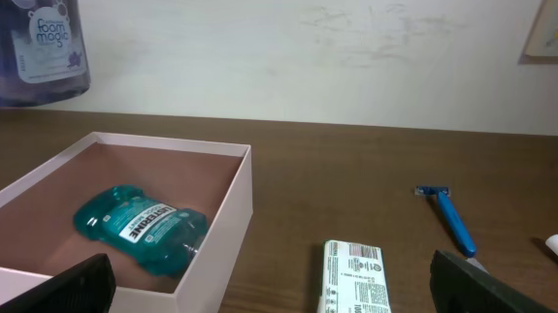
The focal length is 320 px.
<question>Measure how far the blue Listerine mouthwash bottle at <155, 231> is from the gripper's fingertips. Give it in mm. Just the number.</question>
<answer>234</answer>
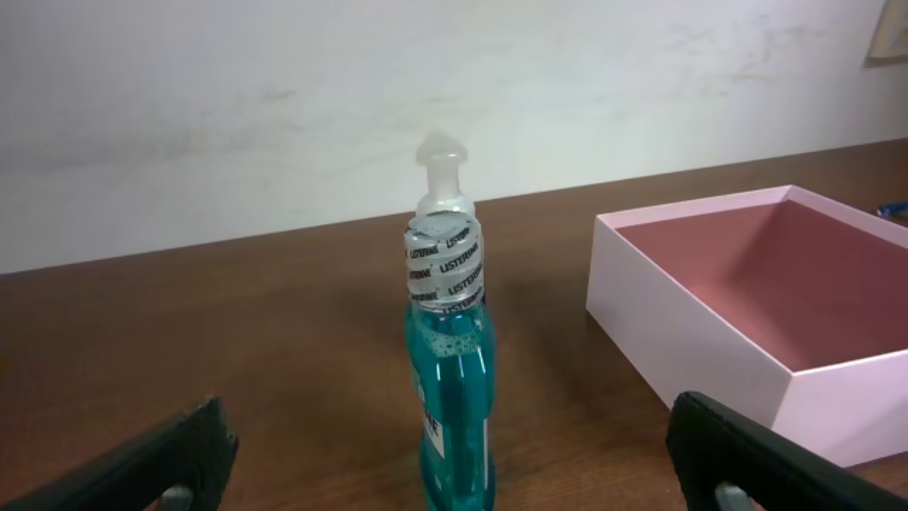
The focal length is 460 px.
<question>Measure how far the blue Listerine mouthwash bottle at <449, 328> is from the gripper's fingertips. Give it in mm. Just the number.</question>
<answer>92</answer>
